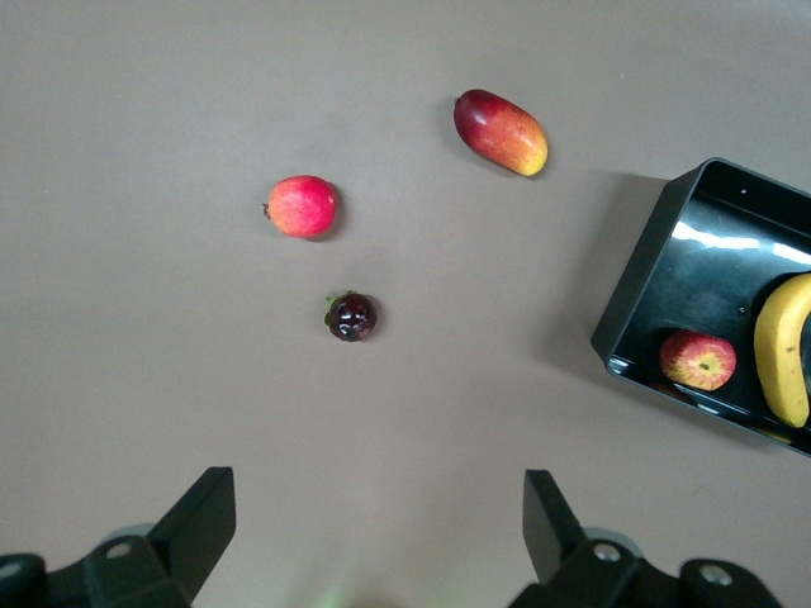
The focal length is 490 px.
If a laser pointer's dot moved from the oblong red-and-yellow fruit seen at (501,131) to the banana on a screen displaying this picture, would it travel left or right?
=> right
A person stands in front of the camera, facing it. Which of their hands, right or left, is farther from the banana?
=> right
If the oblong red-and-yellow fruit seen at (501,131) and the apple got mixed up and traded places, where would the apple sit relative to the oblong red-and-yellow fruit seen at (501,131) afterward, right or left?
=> left
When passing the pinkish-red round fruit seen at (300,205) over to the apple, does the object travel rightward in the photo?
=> yes
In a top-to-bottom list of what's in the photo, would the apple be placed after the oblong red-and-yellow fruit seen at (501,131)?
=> yes
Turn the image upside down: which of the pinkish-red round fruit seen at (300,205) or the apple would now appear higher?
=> the apple
